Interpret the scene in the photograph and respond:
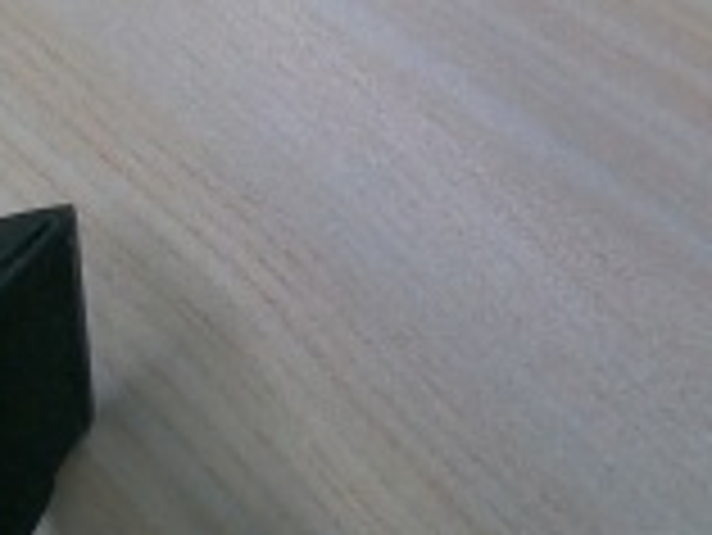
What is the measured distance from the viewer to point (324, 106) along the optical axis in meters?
0.113

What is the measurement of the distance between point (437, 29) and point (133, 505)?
6.2 cm

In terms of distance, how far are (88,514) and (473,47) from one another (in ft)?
0.214

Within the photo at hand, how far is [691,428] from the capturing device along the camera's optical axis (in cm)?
9.6

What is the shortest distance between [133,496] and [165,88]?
0.046 m

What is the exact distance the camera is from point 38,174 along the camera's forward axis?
0.370 ft

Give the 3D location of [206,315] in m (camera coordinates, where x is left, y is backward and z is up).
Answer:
(0.015, -0.105, -0.005)

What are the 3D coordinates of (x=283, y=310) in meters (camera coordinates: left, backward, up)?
(0.007, -0.104, -0.004)

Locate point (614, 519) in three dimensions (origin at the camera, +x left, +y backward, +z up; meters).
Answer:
(-0.025, -0.094, -0.024)

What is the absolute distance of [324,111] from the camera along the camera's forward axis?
11.3 cm

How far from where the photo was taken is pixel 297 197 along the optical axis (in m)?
0.109

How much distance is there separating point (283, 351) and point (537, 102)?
0.132 feet

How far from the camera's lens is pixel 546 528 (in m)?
0.094

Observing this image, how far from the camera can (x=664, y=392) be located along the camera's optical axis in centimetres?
9.8

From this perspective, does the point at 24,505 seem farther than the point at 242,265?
No

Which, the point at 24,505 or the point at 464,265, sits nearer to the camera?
the point at 24,505

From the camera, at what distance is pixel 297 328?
4.07 inches

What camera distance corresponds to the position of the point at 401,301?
104mm
